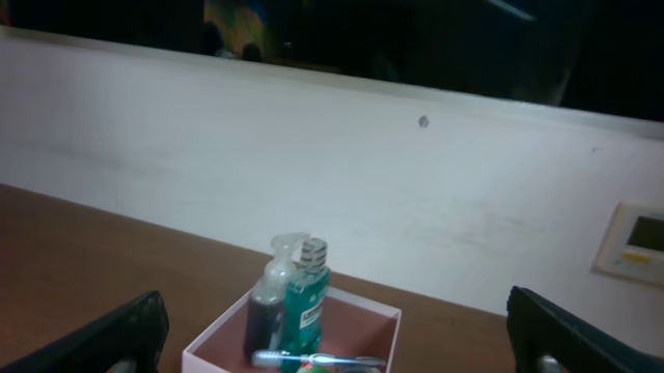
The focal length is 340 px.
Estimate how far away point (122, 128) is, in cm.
75.8
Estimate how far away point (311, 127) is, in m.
0.66
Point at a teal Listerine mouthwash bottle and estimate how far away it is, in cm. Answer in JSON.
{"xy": [309, 280], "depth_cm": 40.6}
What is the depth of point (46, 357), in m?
0.06
